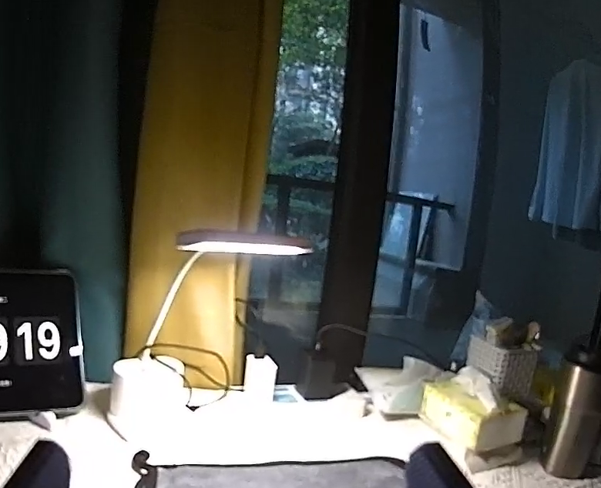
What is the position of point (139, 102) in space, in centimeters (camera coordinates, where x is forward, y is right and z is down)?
(55.1, -19.4, -18.2)

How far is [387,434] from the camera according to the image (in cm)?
60.3

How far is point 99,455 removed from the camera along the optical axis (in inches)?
17.19

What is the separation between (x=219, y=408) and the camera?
608 millimetres

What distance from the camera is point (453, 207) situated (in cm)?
259.0

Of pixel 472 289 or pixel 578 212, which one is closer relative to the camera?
pixel 578 212

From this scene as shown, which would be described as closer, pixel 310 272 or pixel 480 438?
pixel 480 438

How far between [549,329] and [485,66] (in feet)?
4.651

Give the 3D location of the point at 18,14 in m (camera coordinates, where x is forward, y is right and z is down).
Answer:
(0.479, -0.341, -0.315)

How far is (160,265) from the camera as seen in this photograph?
0.578 metres

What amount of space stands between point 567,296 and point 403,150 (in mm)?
1404

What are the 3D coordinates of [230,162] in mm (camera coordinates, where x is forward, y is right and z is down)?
(583, -85, -104)

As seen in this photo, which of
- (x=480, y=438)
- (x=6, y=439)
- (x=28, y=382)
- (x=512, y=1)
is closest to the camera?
(x=6, y=439)

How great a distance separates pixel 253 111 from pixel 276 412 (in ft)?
1.277

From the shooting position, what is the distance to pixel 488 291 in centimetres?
240.4

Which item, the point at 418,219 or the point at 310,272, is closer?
the point at 310,272

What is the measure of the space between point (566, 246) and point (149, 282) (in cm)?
196.8

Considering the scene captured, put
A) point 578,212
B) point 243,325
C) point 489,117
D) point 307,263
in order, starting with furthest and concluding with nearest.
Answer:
point 489,117
point 578,212
point 307,263
point 243,325

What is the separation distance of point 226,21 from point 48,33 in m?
0.221

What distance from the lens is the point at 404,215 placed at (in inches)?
104.76

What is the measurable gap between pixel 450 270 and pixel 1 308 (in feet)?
7.683

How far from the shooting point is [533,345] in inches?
27.68

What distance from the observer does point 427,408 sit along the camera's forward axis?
623mm
